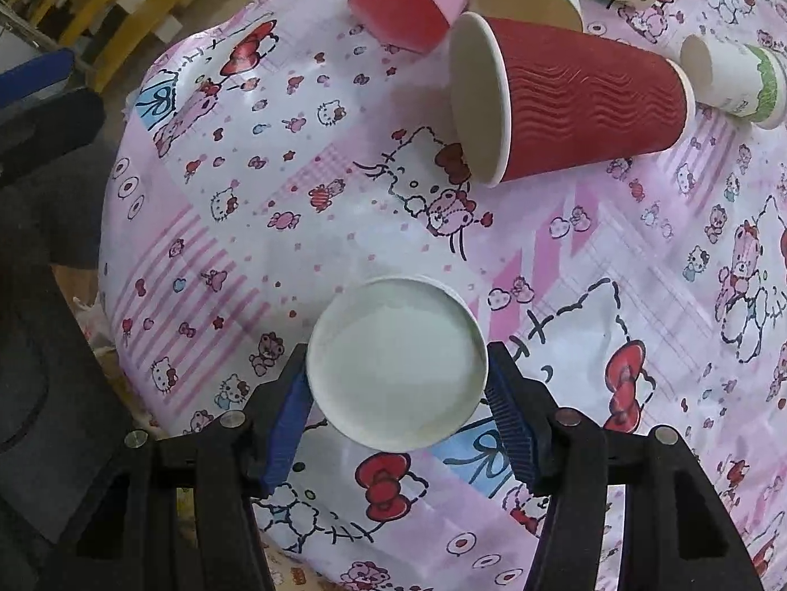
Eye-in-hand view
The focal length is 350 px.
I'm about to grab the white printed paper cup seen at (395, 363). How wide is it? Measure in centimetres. 5.2cm.
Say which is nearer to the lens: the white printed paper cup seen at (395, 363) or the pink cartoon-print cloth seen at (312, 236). The white printed paper cup.
